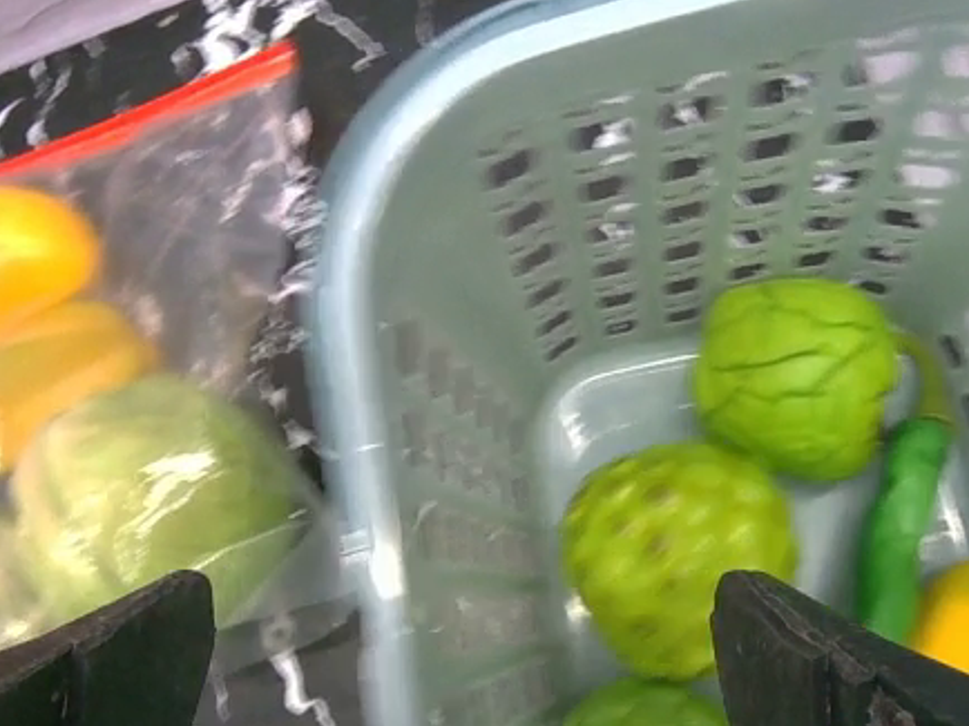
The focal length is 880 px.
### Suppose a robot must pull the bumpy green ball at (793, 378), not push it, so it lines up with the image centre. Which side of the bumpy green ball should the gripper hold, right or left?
left

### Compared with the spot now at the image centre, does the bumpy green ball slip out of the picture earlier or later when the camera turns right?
later

